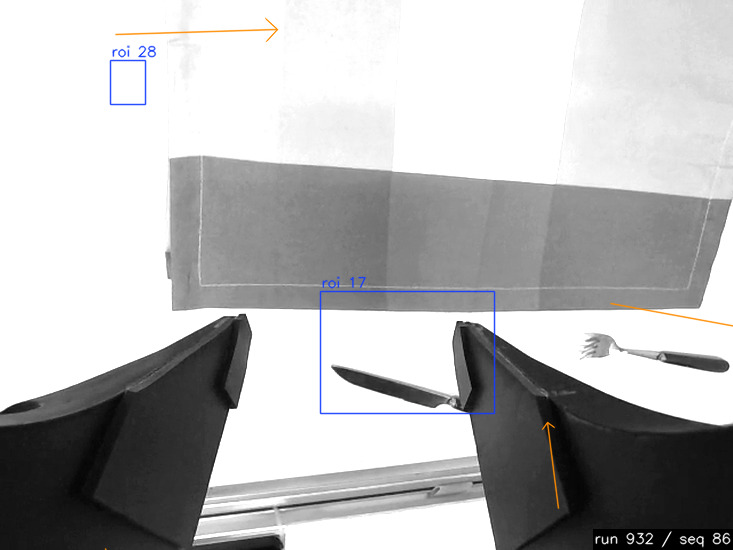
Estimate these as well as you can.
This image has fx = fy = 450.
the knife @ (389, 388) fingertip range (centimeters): 25
